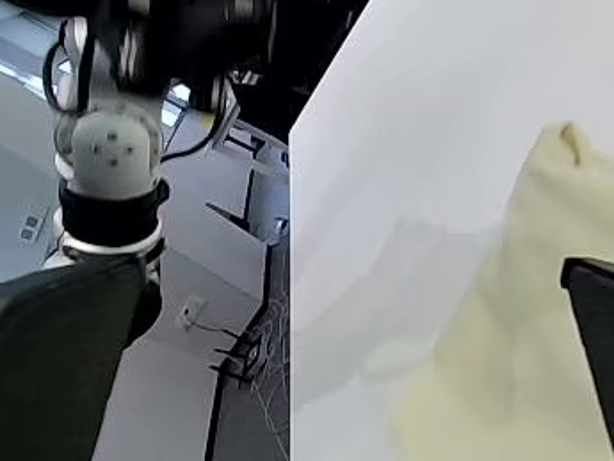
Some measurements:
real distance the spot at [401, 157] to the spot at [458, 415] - 10 inches
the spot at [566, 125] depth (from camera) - 11 inches
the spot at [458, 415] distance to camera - 10 inches
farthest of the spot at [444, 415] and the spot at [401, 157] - the spot at [401, 157]
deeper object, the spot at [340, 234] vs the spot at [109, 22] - the spot at [340, 234]
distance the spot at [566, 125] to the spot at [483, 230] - 3 inches
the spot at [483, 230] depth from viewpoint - 12 inches
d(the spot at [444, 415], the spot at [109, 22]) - 10 inches
